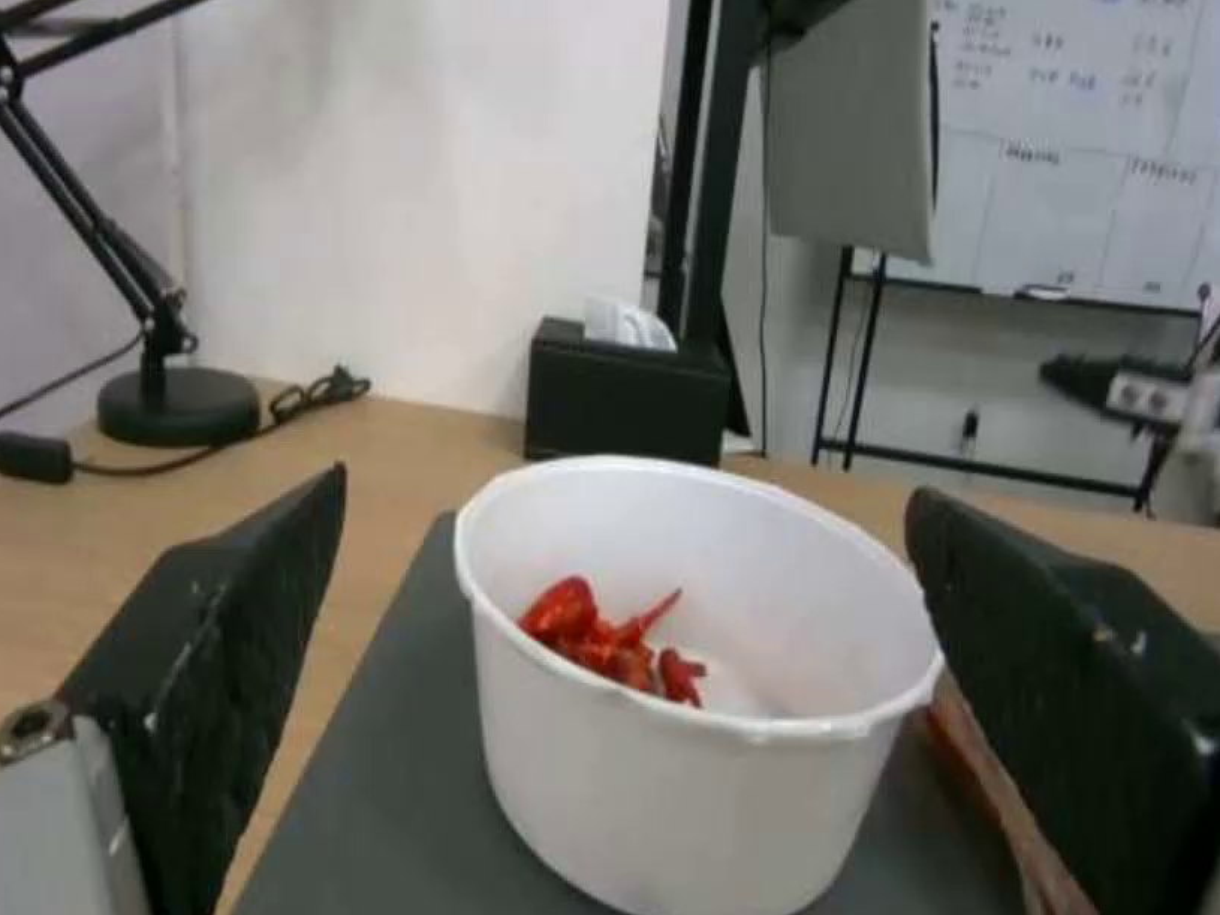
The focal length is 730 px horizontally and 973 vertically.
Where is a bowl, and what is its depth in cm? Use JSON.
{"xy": [710, 818], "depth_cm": 26.1}
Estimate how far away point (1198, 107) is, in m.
2.523
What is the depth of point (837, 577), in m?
0.391
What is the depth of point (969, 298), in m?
2.849
